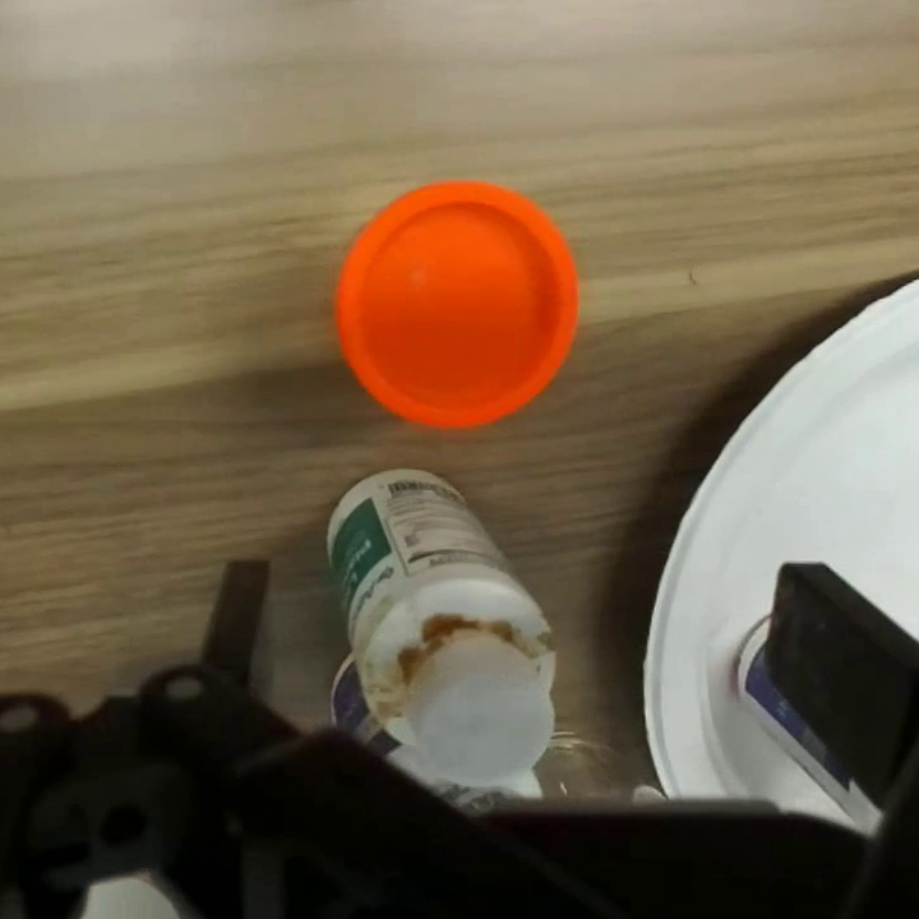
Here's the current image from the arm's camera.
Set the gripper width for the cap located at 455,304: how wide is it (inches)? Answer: 2.0 in
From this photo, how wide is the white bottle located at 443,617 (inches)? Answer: 1.5 in wide.
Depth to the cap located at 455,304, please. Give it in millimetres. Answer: Somewhere near 196 mm.
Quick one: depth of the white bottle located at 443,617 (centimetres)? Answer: The white bottle located at 443,617 sits about 18.8 cm away.
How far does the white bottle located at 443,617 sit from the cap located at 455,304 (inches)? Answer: Approximately 2.6 in.
